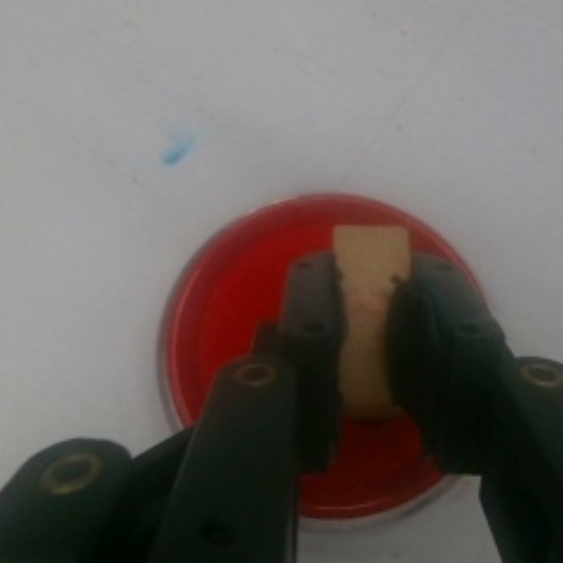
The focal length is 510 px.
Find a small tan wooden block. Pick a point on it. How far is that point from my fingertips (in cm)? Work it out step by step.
Where the fingertips would meet: at (367, 320), depth ≈ 11.2 cm
Small tan wooden block: at (371, 249), depth ≈ 9.9 cm
Ahead = object depth - fingertip depth = 9.9 - 11.2 = -1.3 cm
Right of the fingertips ≈ 0.0 cm
Down from the fingertips ≈ -1.5 cm
Total distance = √(ahead² + right² + down²) = √((-1.3)² + 0.0² + (-1.5)²) = 2.0 cm
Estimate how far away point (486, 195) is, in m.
0.152
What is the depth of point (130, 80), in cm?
15.9
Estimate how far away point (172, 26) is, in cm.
16.8
